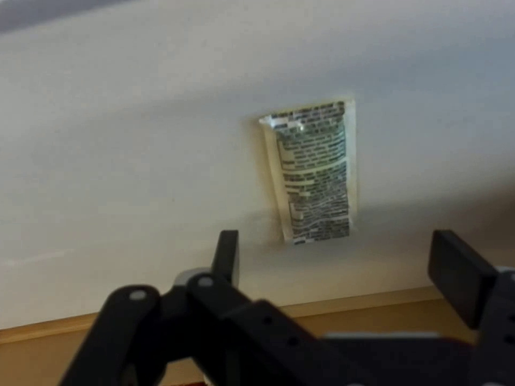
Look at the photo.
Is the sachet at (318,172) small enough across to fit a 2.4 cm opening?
no
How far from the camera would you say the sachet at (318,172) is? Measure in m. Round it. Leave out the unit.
0.17
